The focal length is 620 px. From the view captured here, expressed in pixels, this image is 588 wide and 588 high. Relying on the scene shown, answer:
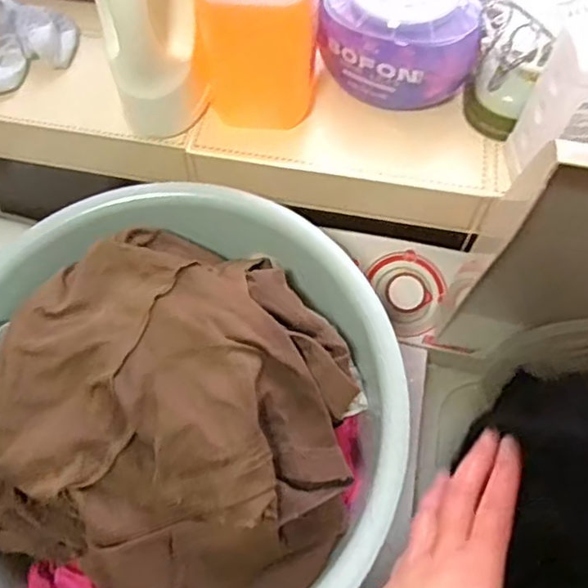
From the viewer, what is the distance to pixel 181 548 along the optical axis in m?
0.45

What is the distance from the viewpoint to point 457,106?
66.9 centimetres

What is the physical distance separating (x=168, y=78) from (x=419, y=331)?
1.188ft

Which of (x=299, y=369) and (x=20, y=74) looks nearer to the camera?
(x=299, y=369)

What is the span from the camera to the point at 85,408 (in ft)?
1.51

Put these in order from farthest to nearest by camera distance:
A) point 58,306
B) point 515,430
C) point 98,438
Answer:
point 58,306
point 98,438
point 515,430

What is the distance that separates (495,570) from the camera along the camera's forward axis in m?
0.36

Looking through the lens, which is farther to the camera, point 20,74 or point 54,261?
point 20,74

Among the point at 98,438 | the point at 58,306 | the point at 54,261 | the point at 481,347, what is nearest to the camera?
the point at 98,438

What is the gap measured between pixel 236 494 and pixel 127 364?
0.12m

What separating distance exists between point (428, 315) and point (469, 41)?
10.84 inches

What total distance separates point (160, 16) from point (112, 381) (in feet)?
1.04

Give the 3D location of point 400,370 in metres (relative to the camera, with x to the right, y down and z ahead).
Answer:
(0.081, 0.058, 0.498)

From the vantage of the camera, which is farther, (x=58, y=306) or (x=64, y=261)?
(x=64, y=261)

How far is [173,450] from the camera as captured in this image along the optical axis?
44.1 centimetres

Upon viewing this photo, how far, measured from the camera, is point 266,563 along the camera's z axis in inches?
18.02

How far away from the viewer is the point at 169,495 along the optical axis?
1.454 ft

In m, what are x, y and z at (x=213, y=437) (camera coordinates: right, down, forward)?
(-0.056, 0.097, 0.436)

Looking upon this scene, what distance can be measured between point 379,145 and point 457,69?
0.12 metres

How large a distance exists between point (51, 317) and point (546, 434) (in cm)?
36.1

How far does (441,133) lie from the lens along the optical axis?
2.231 feet

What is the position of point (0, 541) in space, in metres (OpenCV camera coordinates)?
(-0.232, 0.194, 0.496)

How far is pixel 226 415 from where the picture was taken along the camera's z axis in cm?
44.0
